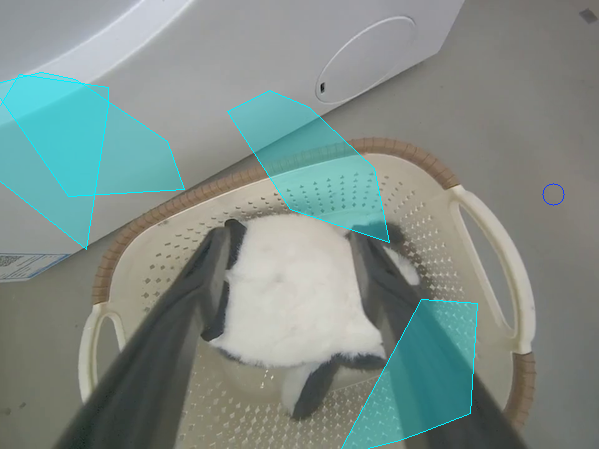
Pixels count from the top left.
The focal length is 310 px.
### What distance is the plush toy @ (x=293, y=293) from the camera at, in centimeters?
24.2 cm.

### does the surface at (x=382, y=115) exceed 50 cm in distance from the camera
No.

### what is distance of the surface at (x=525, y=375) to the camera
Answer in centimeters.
18.3 cm.

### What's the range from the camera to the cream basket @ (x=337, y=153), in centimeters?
23.7 cm.

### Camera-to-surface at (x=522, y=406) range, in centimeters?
18.1 cm.

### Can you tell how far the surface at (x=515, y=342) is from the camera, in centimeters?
18.9 cm.

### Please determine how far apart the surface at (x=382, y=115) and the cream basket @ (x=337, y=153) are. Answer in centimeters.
18.7 cm.

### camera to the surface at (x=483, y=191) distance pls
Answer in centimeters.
35.8 cm.

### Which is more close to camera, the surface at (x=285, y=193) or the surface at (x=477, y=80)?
The surface at (x=285, y=193).

